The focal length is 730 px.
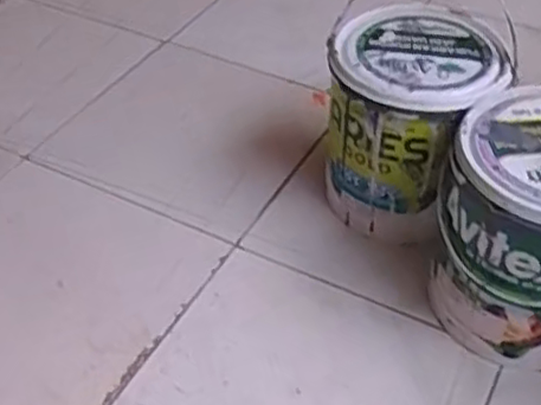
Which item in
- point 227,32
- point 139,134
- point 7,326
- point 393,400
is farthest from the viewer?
point 227,32

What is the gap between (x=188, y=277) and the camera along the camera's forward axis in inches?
29.61

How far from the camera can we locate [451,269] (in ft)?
2.20

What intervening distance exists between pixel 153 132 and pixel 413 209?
40.8cm

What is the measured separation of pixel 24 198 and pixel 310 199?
0.33 metres

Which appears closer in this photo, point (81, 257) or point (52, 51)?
point (81, 257)

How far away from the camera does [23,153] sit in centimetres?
90.3

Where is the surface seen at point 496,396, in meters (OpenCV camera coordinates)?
(0.202, 0.173, 0.652)

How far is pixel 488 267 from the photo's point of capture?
0.62 m

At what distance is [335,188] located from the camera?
79.4 cm

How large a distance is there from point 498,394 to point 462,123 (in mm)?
244

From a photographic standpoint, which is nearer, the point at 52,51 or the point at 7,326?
the point at 7,326

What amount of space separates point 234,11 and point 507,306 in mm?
705

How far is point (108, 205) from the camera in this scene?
2.736 ft

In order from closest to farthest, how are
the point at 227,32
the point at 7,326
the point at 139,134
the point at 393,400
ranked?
the point at 393,400, the point at 7,326, the point at 139,134, the point at 227,32

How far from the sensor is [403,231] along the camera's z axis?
77.8 centimetres

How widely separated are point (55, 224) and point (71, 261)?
64mm

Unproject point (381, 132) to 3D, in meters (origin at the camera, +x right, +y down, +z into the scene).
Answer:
(0.106, -0.067, 0.699)

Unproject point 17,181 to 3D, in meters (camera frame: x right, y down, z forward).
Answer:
(-0.299, -0.024, 0.870)

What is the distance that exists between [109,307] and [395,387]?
288 millimetres

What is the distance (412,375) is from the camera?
2.210 feet

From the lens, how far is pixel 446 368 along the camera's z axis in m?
0.68

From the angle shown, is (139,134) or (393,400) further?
(139,134)
